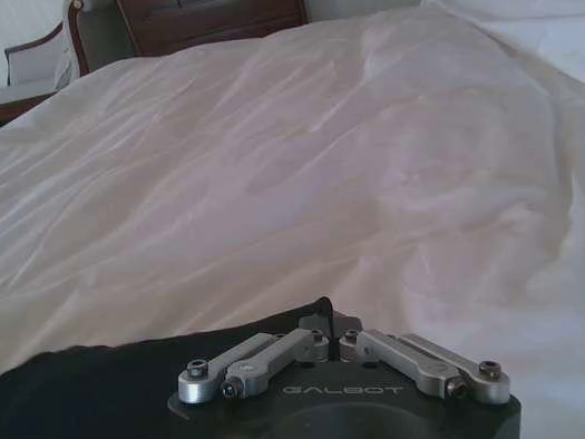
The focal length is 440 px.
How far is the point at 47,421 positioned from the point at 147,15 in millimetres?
2893

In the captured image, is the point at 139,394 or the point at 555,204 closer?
the point at 139,394

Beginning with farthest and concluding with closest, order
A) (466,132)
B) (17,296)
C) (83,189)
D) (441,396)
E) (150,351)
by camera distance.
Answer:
(83,189), (466,132), (17,296), (150,351), (441,396)

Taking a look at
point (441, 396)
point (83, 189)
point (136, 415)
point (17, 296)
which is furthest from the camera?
point (83, 189)

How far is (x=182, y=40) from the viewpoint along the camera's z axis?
9.052ft

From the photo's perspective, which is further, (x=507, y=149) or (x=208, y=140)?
(x=208, y=140)

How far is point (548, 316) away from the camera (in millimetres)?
248

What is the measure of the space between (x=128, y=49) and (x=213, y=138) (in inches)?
107.80

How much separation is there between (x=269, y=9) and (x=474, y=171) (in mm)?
2532

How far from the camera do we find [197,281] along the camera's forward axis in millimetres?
371

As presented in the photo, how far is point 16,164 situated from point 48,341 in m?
0.54

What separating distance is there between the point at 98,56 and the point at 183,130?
2.42 m

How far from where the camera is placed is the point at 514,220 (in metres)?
0.34

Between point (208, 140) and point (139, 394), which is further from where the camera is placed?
point (208, 140)

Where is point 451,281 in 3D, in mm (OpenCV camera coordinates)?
(111, 43, 300)

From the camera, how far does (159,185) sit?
542mm

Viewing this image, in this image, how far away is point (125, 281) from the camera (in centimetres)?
38.9

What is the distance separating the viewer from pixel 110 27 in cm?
276.6

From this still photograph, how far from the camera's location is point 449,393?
0.387ft

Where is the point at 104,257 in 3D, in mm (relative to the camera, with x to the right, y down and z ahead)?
(-183, 38, 429)

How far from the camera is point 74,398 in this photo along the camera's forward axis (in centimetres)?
28.5

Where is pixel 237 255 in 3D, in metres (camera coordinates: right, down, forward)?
(-0.048, 0.032, 0.390)

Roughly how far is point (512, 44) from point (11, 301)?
824 mm
